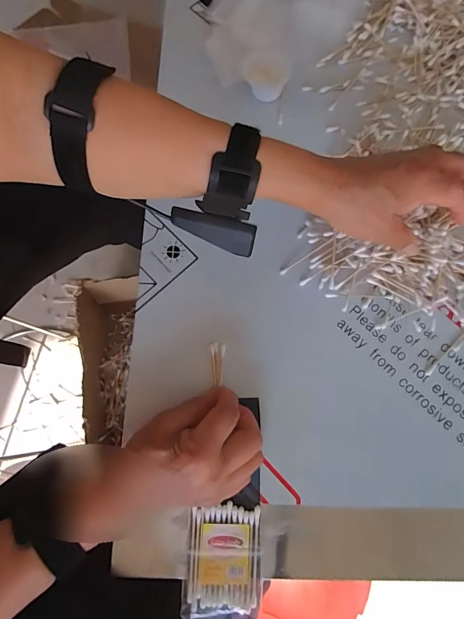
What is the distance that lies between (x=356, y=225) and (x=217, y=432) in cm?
19.4

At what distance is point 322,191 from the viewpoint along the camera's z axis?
0.27 m

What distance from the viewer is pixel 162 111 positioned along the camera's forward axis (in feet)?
0.81

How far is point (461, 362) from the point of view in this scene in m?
0.35

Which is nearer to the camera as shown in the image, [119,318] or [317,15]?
[317,15]

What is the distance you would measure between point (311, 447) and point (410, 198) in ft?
0.76

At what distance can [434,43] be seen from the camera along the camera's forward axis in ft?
1.42

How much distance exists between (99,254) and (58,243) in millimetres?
489

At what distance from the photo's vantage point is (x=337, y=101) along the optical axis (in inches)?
16.80

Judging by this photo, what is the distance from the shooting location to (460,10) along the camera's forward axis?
0.42 m

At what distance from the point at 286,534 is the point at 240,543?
40 millimetres

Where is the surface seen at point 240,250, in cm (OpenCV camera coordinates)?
(0.8, -5.0, 31.1)

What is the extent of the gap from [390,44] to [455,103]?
111mm

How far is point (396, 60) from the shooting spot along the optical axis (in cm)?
43.6

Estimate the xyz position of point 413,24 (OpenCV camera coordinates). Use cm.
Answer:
(22.4, -34.9, 43.8)

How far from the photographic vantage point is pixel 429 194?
0.872 feet

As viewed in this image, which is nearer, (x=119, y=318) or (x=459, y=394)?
(x=459, y=394)

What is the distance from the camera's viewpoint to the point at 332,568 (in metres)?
0.31

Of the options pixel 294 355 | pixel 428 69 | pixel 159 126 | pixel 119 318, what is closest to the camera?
pixel 159 126

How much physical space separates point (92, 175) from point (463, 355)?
1.188 ft

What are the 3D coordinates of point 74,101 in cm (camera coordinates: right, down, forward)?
(-9.5, -12.6, 22.7)

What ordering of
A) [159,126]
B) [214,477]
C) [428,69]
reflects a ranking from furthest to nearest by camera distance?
1. [428,69]
2. [214,477]
3. [159,126]

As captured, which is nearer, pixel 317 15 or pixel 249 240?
pixel 249 240
